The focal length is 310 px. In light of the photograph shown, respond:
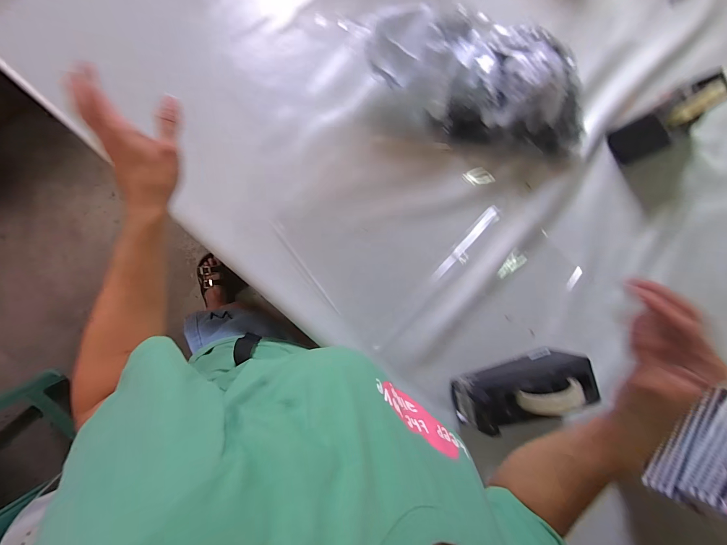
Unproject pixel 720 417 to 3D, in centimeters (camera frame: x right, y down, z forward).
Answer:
(54.5, 22.1, 47.5)

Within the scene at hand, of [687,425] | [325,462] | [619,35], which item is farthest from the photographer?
[619,35]

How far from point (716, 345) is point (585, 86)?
62.7cm

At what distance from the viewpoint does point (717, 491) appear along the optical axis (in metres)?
0.421

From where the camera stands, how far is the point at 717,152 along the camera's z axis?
67.0 centimetres

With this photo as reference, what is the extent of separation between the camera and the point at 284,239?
50.7cm

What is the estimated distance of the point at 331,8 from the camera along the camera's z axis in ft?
1.720

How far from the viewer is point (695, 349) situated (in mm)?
230

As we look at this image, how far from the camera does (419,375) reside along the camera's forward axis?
51.7 centimetres

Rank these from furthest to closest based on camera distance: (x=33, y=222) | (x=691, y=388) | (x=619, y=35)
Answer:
(x=33, y=222) → (x=619, y=35) → (x=691, y=388)

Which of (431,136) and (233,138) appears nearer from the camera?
(233,138)

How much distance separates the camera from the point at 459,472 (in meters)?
0.260

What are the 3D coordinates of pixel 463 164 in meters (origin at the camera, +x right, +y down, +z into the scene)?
(0.184, -0.197, 0.570)

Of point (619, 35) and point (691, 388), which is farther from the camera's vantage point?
point (619, 35)

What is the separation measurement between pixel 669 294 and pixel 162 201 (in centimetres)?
45.6

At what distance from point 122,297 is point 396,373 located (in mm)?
382

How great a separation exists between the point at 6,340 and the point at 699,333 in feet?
5.798

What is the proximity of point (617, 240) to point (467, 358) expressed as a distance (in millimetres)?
386

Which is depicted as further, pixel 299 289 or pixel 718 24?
pixel 718 24

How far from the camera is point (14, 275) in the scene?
1.101 meters

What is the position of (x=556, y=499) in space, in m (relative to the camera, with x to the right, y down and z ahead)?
(0.198, 0.234, 0.320)

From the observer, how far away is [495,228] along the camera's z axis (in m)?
0.551

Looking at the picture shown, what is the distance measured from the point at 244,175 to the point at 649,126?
0.714m
